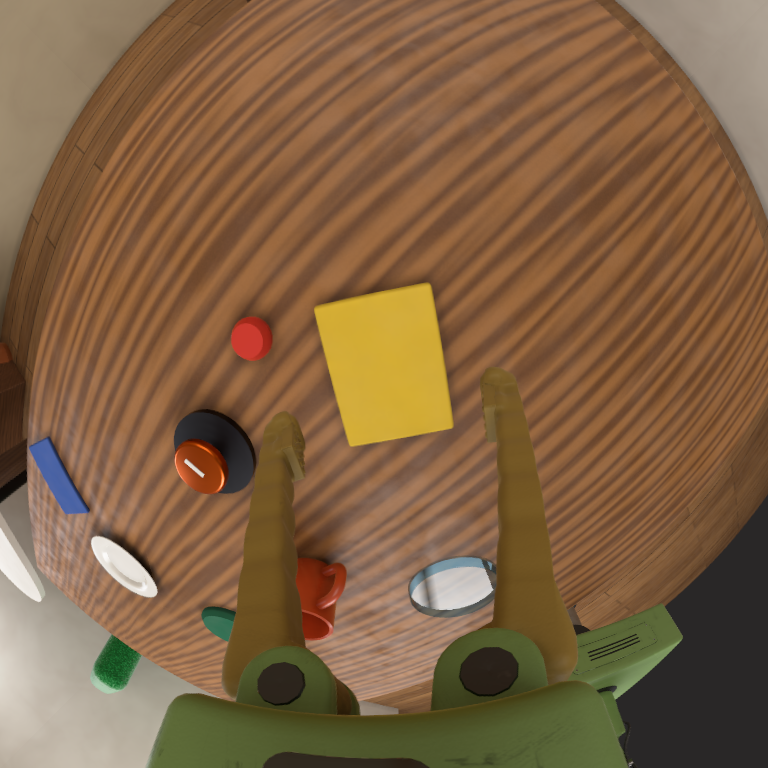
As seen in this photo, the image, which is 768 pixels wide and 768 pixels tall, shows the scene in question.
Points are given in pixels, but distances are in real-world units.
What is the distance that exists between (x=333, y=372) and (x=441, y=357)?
0.08 meters

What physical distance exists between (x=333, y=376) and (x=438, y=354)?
0.08m

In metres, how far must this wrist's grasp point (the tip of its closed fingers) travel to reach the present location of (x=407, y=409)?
0.09

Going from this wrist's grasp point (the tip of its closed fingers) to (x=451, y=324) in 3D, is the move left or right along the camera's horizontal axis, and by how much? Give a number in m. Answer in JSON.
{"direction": "right", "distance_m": 0.049}

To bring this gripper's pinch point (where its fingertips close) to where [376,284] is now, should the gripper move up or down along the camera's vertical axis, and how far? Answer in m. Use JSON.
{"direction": "up", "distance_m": 0.089}

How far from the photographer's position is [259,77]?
0.18 metres

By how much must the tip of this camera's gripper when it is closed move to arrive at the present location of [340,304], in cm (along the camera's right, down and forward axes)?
(-3.5, -7.3, 6.4)

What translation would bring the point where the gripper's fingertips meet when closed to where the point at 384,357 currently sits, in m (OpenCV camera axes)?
(-0.003, -0.034, 0.076)

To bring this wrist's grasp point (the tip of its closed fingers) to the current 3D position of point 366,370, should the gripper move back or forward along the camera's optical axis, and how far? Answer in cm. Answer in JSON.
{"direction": "forward", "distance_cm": 8.0}

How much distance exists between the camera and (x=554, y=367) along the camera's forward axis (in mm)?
257

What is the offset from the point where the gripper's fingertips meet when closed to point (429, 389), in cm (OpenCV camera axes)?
(3.3, -1.0, 8.4)

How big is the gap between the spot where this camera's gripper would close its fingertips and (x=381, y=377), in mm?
84

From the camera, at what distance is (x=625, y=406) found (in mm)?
268

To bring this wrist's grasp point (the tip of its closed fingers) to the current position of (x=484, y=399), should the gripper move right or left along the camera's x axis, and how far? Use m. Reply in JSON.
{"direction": "right", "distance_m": 0.040}

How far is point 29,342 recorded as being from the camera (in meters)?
1.04

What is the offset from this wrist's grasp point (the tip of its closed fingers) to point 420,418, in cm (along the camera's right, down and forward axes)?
(2.7, 1.4, 9.1)

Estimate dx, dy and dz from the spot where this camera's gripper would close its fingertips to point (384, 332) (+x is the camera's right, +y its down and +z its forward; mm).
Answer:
(-3, -53, 70)

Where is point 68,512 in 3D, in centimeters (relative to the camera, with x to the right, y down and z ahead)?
(-51.7, 21.1, 33.1)

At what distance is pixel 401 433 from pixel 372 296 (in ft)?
0.37

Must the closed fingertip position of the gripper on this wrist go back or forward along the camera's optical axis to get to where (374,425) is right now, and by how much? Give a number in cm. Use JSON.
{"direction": "forward", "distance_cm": 9.4}
